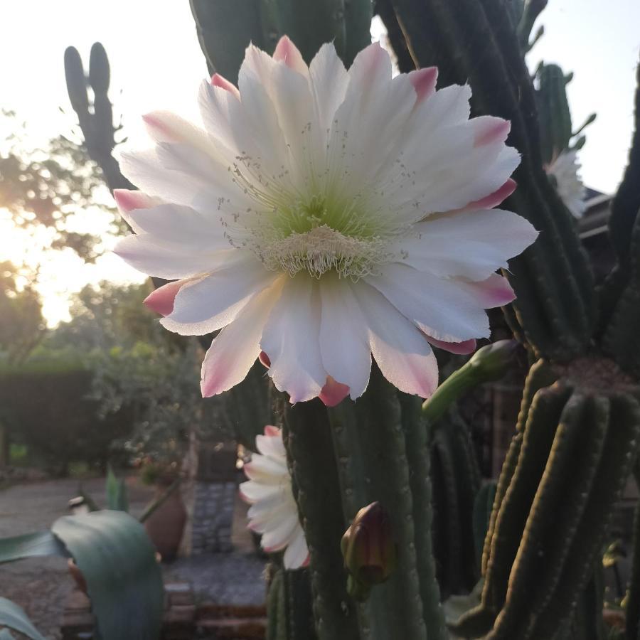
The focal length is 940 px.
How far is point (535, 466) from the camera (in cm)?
155.9
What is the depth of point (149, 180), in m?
1.05
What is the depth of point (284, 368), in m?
1.01
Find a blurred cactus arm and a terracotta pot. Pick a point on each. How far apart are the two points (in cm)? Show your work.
Blurred cactus arm: at (94, 112), depth ≈ 180.6 cm
Terracotta pot: at (167, 524), depth ≈ 488.2 cm
Offset across the image ≈ 149.9 cm
Depth offset = 488.2 - 180.6 = 307.6 cm
Straight-line distance = sqrt(offset across the image^2 + depth offset^2) = sqrt(149.9^2 + 307.6^2) = 342.2 cm
